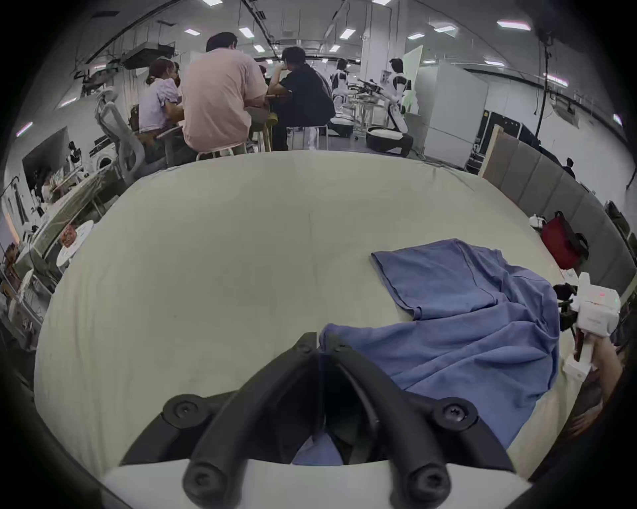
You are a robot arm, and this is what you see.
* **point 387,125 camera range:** 269.6 cm.
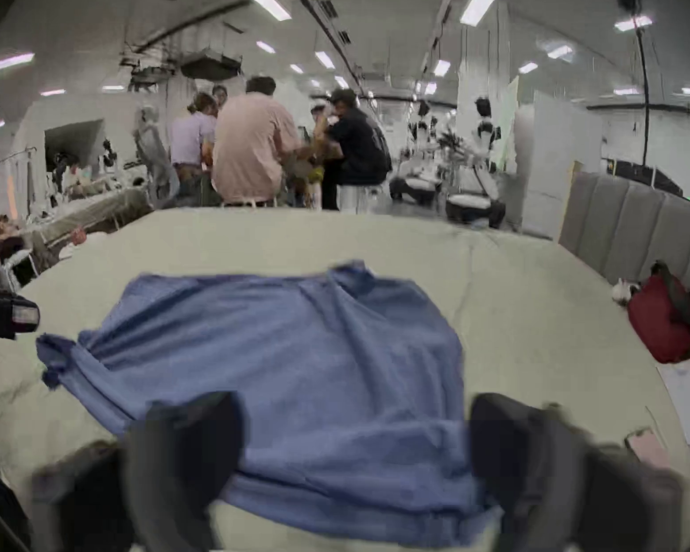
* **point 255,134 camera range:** 120.7 cm.
